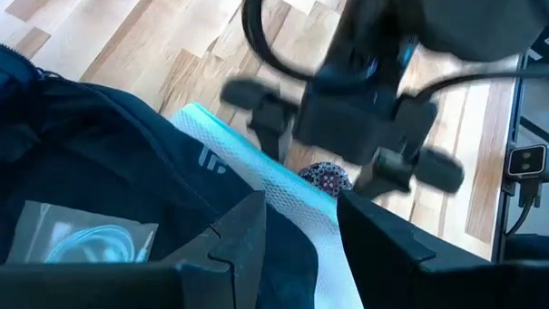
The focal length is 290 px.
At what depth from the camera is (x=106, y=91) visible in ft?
0.831

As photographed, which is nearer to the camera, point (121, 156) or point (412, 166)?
point (412, 166)

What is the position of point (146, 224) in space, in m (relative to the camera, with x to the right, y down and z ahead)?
(-0.119, 0.065, 0.273)

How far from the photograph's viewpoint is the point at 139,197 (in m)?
0.276

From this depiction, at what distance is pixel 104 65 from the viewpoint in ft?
0.988

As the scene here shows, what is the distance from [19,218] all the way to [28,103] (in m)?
0.097

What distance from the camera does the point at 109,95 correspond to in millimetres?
254

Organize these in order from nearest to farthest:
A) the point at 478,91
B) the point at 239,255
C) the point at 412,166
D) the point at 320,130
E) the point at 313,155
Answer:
the point at 239,255 → the point at 320,130 → the point at 412,166 → the point at 313,155 → the point at 478,91

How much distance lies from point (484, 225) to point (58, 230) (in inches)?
19.76

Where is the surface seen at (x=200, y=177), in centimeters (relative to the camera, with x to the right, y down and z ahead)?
(-6.3, 2.0, 25.3)

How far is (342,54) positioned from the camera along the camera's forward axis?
180 millimetres

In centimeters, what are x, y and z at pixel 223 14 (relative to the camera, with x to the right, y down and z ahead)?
(-6.1, -17.0, 35.5)

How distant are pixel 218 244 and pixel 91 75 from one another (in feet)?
0.997

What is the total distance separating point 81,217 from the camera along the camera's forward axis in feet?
0.848

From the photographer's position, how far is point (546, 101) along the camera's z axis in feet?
5.901

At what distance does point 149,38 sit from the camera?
0.321 metres

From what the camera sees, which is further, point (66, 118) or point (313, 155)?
point (313, 155)

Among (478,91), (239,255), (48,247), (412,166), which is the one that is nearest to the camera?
(239,255)

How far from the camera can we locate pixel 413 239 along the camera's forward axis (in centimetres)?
6.7

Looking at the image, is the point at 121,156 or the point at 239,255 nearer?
the point at 239,255

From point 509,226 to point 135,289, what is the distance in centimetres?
52.3

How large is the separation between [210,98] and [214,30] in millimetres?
87

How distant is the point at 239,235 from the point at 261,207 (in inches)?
0.81
